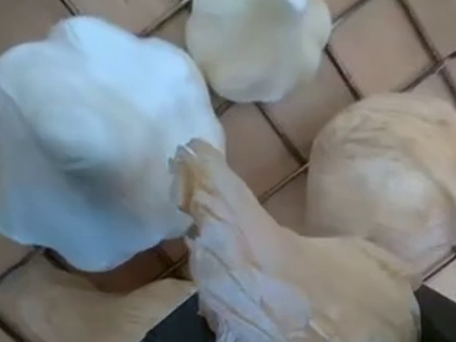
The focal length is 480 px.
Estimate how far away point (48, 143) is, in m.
0.096
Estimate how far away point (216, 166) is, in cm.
8.7
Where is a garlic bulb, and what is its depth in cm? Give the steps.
Position in the image: (258, 29)
Edges: (187, 29), (329, 29)
Span in the image = 329 - 187 = 142 px
Actual span ≈ 3.8 cm
Depth = focal length * actual span / span in the image = 480 * 3.8 / 142 = 12.8 cm
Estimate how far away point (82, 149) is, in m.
0.097
